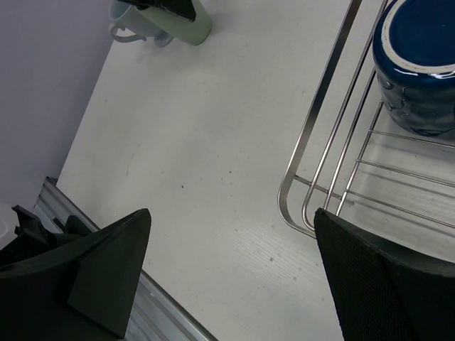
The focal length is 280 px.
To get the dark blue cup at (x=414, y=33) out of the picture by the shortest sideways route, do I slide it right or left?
right

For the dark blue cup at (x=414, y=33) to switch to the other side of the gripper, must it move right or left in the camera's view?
left

